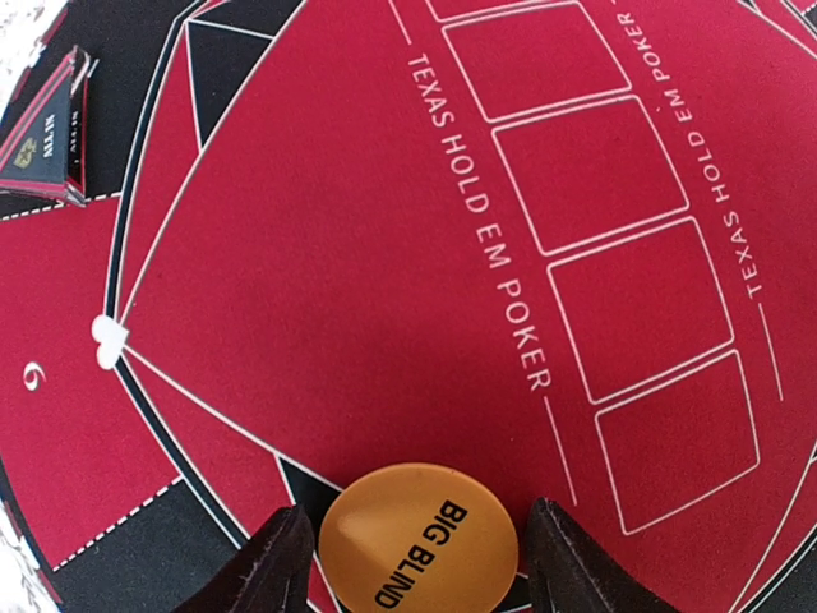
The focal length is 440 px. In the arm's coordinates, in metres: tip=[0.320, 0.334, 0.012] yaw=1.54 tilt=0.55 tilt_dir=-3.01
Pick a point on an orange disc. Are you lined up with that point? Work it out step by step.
Orange disc: at (418, 539)
Spot straight below the gripper: (416, 527)
Error right in the picture ≈ 0.000 m
Error up in the picture ≈ -0.002 m
Picture right, in the arm's axes = (cos(yaw), sin(yaw)) = (cos(1.54), sin(1.54)) = (0.031, 1.000)
Picture up, in the arm's axes = (-sin(yaw), cos(yaw)) = (-1.000, 0.031)
Move = error right × picture right + error up × picture up = 0.000 × (0.031, 1.000) + (-0.002) × (-1.000, 0.031) = (0.002, 0.000) m
Target = tip + move = (0.320, 0.334) + (0.002, 0.000) = (0.322, 0.334) m
Length of the move = √(0.002² + 0.000²) = 0.002 m
Lined up (within 0.02 m)? 0.002 < 0.02, so yes
